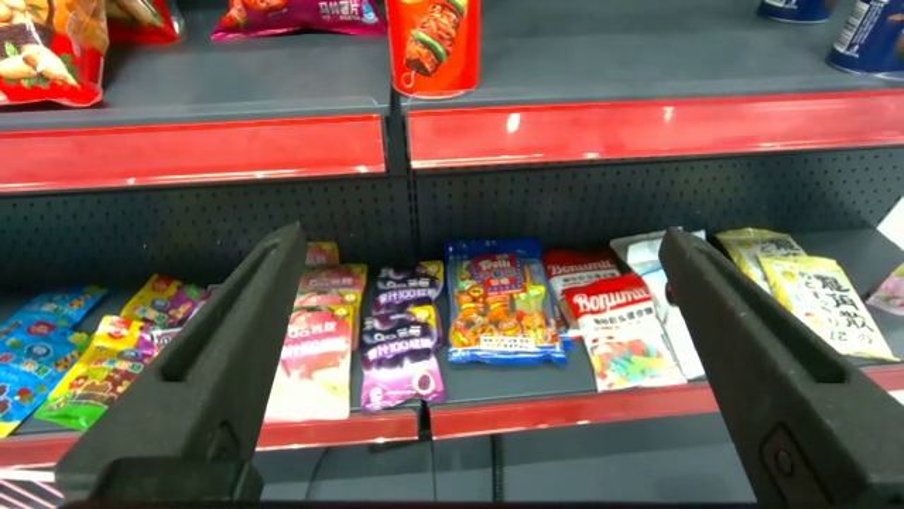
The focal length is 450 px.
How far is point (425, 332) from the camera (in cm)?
65.8
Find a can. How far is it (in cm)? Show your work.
Position in the image: (434, 26)
Edge pixels: (390, 49), (479, 49)
Size in the image = 479 - 390 = 89 px
Actual size ≈ 6.2 cm
Depth = focal length * actual size / size in the image = 450 * 6.2 / 89 = 31.3 cm
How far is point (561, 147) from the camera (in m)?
0.324
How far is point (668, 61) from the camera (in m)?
0.370
